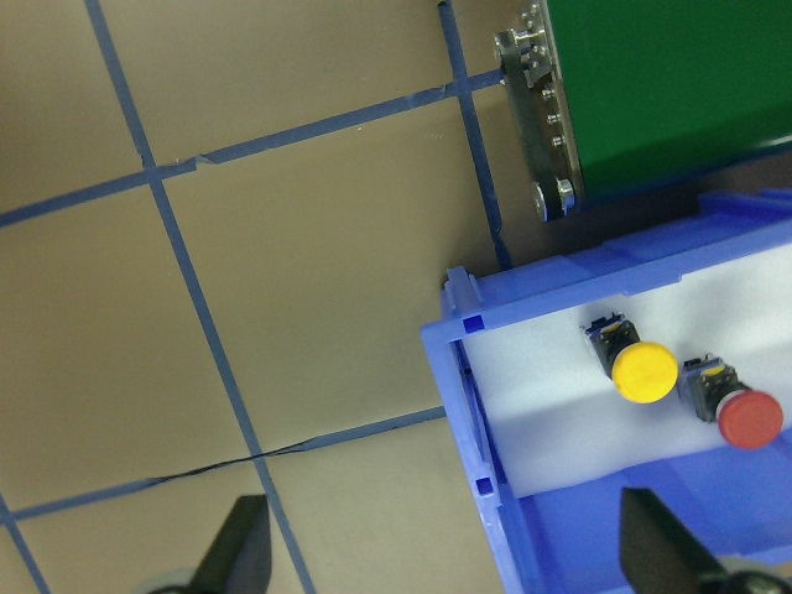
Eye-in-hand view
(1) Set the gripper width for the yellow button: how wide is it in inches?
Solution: 1.5 inches.
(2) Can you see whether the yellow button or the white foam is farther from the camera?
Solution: The white foam.
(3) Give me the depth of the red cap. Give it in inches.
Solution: 13.8 inches.
